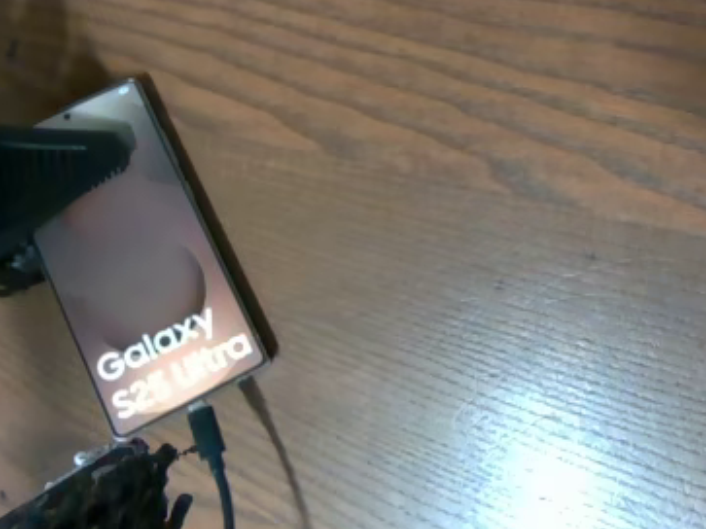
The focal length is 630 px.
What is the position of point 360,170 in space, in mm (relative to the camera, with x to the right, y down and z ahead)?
(4, -42, 280)

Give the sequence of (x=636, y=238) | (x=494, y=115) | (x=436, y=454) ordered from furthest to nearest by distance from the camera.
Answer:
(x=436, y=454) → (x=494, y=115) → (x=636, y=238)

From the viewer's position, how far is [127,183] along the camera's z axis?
336 millimetres

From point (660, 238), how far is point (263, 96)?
0.625 feet

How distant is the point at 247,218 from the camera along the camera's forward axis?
31.6cm

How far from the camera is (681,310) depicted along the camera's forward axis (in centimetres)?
21.2

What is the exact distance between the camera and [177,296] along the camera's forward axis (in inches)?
12.79

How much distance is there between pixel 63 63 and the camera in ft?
1.243

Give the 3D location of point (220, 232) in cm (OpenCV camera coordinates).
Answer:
(-6.3, -1.6, 32.6)

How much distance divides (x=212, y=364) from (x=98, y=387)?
0.196 ft

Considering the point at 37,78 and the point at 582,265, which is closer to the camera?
the point at 582,265

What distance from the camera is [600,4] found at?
22.0 centimetres

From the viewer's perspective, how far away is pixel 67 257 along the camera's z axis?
0.339 m

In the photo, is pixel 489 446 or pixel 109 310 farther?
pixel 109 310

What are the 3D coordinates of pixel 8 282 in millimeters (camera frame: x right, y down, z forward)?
(-169, 9, 346)

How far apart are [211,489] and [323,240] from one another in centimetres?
14.8

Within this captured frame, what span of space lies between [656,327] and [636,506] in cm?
6.9

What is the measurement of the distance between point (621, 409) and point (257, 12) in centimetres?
23.9

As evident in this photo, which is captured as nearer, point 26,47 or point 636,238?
point 636,238

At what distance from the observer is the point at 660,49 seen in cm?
21.0

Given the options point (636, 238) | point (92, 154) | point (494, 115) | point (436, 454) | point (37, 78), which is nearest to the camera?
point (636, 238)

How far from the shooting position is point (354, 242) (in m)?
0.284

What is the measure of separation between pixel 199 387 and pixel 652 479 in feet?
0.683
